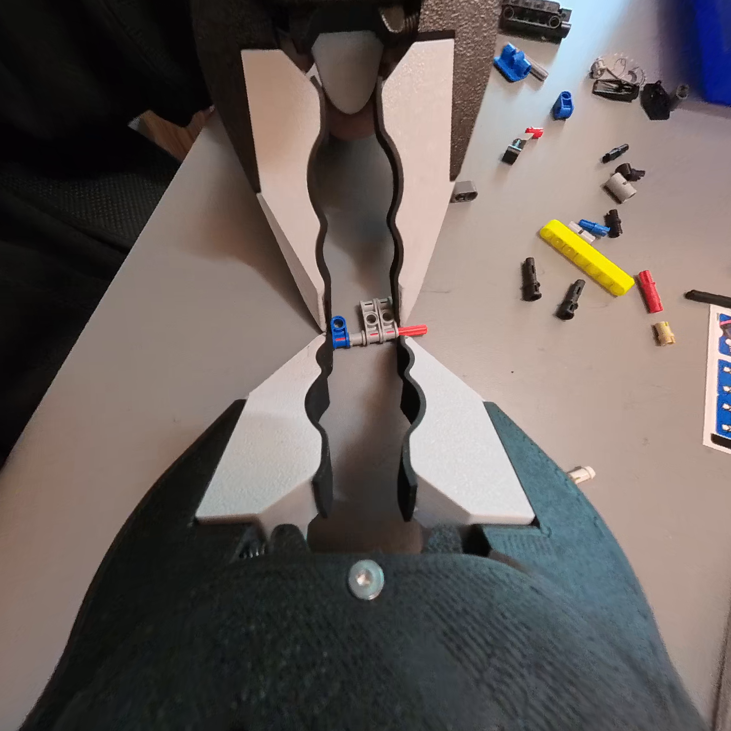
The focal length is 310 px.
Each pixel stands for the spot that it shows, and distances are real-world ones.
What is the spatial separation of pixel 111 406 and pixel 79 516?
0.047m

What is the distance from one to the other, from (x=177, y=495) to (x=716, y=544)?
21.2 centimetres

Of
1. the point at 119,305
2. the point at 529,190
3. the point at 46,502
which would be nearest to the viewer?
the point at 46,502

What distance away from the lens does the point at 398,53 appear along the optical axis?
0.114m

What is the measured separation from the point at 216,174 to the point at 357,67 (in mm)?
102

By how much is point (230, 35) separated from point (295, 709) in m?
0.163

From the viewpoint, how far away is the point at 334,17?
100mm

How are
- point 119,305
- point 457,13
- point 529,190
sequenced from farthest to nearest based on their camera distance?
point 529,190
point 119,305
point 457,13

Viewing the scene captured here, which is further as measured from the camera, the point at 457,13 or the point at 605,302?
the point at 605,302

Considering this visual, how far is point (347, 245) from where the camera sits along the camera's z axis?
0.561ft

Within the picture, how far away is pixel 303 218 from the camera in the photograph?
0.123 metres

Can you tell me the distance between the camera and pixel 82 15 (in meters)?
0.161

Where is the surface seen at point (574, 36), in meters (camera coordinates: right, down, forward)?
(0.153, -0.240, 0.224)

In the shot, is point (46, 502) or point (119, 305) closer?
point (46, 502)

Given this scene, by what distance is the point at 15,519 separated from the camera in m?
0.129

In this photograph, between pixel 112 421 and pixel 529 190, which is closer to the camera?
pixel 112 421

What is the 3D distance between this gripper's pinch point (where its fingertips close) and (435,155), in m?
0.079

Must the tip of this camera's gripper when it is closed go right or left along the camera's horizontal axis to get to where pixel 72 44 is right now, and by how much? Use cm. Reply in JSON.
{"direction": "left", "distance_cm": 16.0}

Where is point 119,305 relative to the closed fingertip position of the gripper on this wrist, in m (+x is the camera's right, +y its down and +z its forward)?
(-0.126, -0.016, 0.004)

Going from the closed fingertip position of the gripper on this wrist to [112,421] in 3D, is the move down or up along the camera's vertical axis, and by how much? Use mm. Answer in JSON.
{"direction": "down", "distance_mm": 40}

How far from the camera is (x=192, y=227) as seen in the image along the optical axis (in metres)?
0.171

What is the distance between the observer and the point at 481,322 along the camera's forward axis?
16.1cm

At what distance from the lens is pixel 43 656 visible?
117 mm

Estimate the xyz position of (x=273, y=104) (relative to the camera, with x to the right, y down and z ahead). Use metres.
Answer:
(-0.032, -0.091, 0.106)

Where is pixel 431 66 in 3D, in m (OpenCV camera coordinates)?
(0.022, -0.100, 0.103)

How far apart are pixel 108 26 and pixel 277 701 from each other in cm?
28.2

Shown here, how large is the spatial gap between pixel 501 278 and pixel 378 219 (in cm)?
7.7
